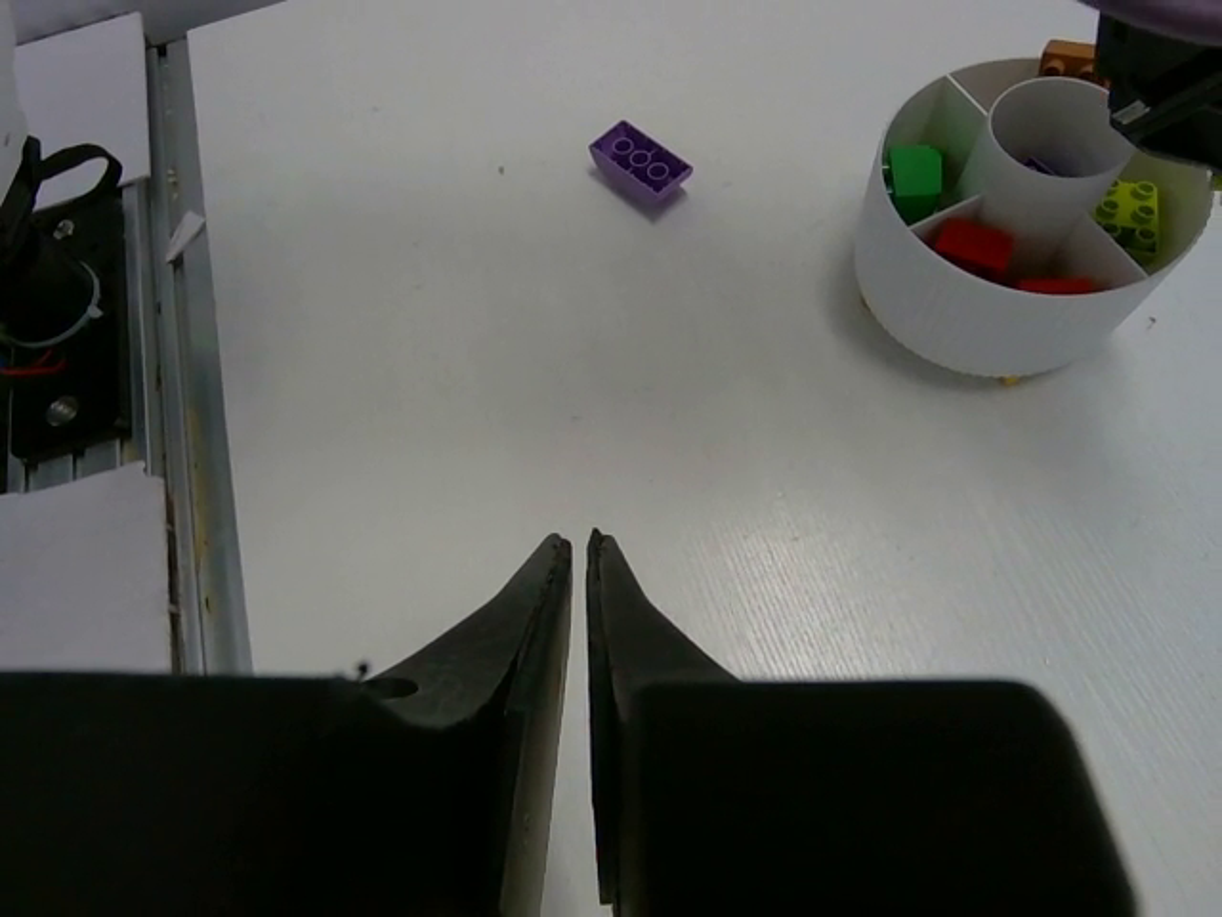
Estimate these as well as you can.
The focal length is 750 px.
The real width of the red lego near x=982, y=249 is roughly 0.034 metres.
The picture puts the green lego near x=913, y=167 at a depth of 0.363 metres.
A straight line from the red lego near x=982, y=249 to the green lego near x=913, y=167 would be 0.057 metres long.
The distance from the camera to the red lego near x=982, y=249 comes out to 0.340 metres.
